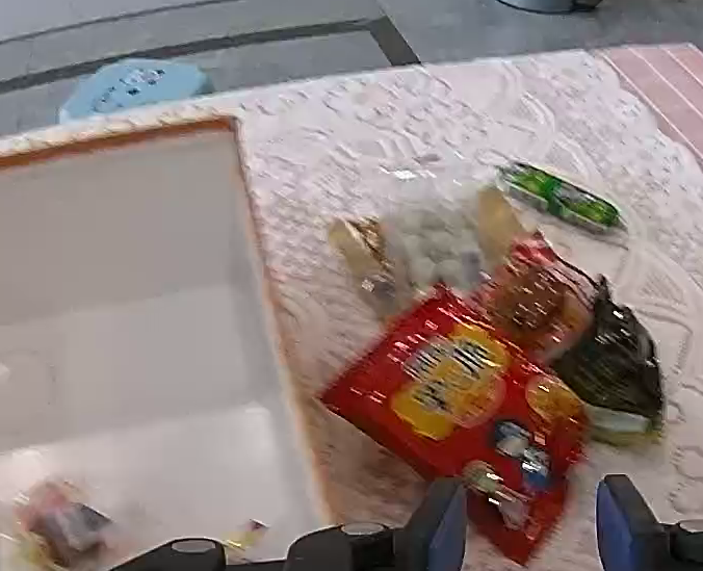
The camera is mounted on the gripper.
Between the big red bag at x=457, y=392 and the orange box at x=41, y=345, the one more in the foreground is the big red bag.
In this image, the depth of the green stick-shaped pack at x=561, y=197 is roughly 493mm.
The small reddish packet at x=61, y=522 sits 301mm from the camera.
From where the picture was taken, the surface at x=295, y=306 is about 449mm away.
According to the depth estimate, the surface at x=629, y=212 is 513mm from the camera.
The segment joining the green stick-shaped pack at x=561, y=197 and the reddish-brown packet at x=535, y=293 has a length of 101mm.
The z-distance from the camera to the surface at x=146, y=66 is 1174mm.
